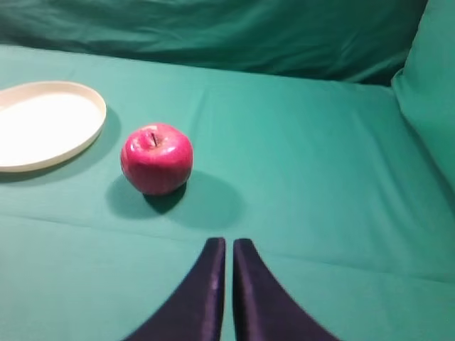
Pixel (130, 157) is 0.063 m above the tabletop.
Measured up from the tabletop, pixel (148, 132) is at 0.070 m.
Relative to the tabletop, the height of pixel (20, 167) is 0.017 m.
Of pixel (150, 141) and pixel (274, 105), pixel (274, 105) is lower.
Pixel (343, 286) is 0.000 m above the tabletop.
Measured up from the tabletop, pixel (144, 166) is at 0.061 m.
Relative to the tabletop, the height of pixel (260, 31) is 0.058 m.
